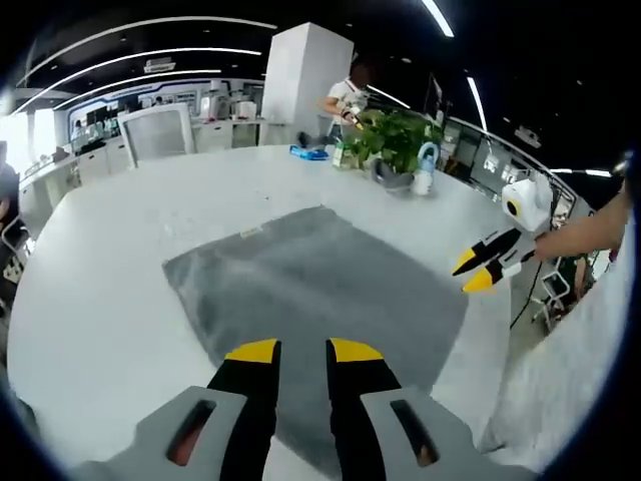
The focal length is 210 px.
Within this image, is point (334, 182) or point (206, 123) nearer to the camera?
point (334, 182)

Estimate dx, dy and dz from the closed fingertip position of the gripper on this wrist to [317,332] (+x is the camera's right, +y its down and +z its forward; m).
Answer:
(0.009, 0.047, 0.096)

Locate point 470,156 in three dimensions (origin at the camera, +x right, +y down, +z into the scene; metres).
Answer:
(4.934, -2.711, 4.854)

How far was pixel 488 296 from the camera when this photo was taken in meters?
0.307

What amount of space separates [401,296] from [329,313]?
116 mm

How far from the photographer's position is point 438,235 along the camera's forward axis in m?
0.473

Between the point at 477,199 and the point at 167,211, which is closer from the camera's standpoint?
the point at 167,211

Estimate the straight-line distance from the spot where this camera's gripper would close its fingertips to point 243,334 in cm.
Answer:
11.5

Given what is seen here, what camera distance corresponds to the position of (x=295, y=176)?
0.647 metres

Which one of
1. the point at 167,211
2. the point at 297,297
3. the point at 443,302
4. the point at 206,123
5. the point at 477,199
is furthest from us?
the point at 206,123

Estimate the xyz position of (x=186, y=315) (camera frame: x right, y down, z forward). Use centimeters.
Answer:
(-14.7, 8.4, 20.8)

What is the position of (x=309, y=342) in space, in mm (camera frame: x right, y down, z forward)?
(-3, 105, 210)

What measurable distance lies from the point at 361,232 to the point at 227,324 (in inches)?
11.74

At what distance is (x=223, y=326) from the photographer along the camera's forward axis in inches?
8.11

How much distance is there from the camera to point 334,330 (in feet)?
0.740

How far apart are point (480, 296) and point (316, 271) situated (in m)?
0.324

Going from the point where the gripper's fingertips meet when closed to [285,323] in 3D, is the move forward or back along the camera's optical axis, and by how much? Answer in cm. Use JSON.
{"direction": "forward", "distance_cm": 10.1}

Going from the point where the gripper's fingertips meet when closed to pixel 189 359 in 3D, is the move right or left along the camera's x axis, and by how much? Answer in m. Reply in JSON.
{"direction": "left", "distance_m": 0.122}

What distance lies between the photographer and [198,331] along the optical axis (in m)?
0.194

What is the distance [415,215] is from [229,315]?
53.0 cm

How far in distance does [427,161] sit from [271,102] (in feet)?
11.623

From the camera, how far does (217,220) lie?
37.7 cm

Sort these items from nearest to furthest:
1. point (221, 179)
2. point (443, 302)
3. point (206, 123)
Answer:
point (443, 302) < point (221, 179) < point (206, 123)

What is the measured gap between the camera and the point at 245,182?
21.74 inches

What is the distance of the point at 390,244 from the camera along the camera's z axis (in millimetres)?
402

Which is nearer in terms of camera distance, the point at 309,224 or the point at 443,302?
the point at 443,302

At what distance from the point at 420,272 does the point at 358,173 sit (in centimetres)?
56.7
